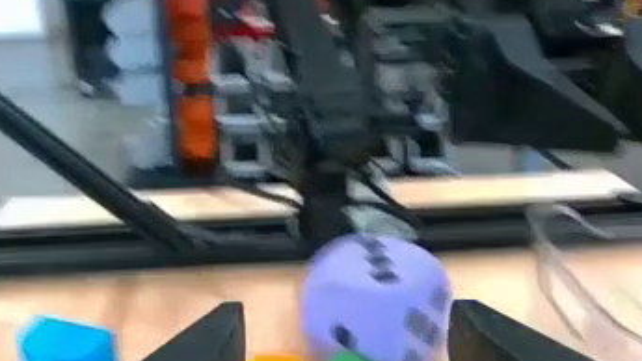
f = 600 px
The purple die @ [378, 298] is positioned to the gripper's right.
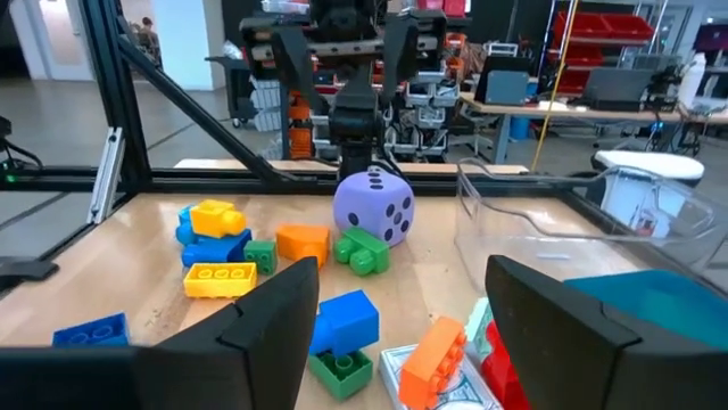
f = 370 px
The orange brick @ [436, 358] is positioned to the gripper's right.
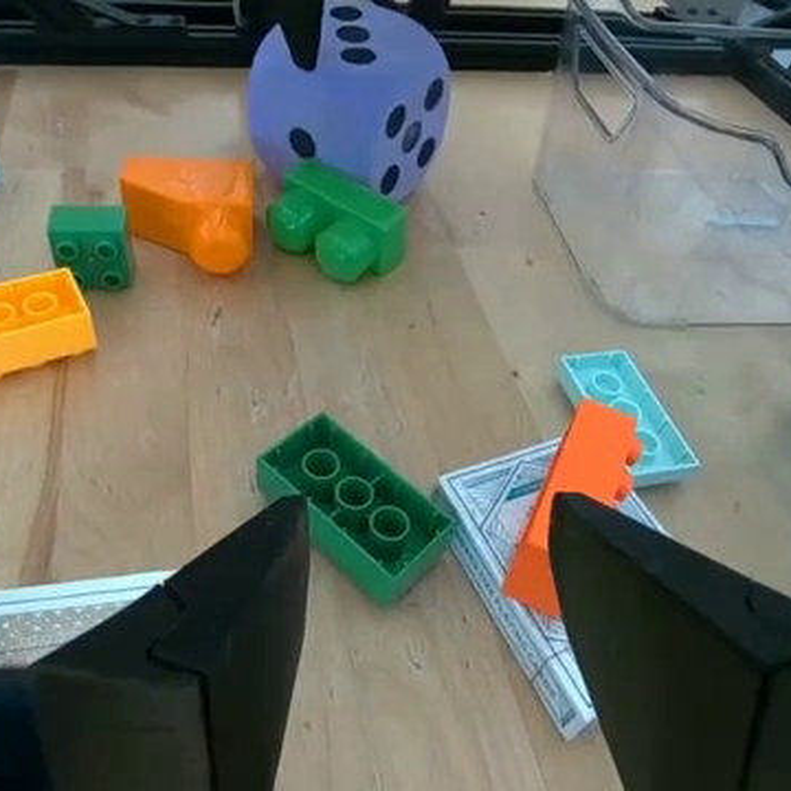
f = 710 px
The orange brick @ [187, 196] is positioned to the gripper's left.
